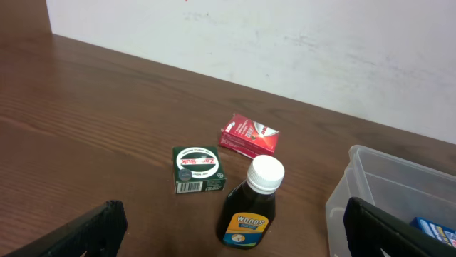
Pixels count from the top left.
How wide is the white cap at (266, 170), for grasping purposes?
3 cm.
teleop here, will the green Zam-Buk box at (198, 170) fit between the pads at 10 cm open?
Yes.
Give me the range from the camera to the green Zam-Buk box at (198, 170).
29 cm.
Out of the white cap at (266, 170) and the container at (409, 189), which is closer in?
The white cap.
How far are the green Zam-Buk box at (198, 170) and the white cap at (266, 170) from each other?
12 cm.
